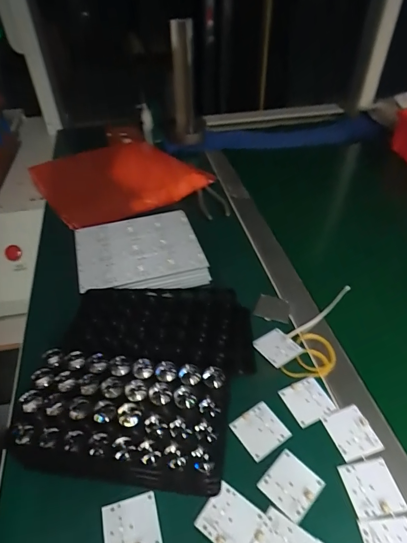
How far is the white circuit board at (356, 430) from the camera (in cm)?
38.3
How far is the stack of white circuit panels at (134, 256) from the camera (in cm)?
56.0
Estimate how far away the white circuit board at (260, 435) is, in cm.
38.7
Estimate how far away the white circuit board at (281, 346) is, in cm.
46.0
